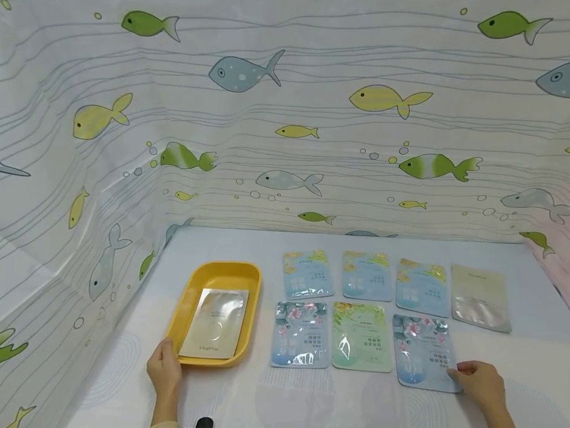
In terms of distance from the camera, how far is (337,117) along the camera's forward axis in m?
0.568

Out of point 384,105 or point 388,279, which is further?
point 388,279

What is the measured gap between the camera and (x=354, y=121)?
57.2cm

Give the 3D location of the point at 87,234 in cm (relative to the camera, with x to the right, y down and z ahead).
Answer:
(-32.0, 3.6, 48.0)

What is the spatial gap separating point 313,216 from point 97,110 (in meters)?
0.531

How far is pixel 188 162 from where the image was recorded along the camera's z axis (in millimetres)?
663

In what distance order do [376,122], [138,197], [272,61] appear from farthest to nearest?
1. [138,197]
2. [376,122]
3. [272,61]

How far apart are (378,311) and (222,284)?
0.368 meters

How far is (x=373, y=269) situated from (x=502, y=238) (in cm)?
38.3

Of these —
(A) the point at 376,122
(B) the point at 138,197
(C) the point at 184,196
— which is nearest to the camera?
(A) the point at 376,122

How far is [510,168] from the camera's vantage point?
1.952 feet

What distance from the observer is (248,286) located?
2.249 feet

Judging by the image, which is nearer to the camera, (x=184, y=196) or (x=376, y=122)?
(x=376, y=122)

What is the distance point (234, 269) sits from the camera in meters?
0.660

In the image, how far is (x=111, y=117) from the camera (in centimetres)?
53.7

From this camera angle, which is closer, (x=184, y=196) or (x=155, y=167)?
(x=155, y=167)

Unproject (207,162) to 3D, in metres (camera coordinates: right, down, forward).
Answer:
(-0.175, -0.129, 0.653)

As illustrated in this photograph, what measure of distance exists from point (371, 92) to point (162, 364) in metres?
0.659

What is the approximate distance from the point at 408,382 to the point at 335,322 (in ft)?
0.583

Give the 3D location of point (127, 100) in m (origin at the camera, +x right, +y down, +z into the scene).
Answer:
(-0.295, -0.236, 0.549)

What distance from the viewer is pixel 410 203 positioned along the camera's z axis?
0.700 m

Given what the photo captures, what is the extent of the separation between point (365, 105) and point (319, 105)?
88mm

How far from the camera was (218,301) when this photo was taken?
2.172 ft
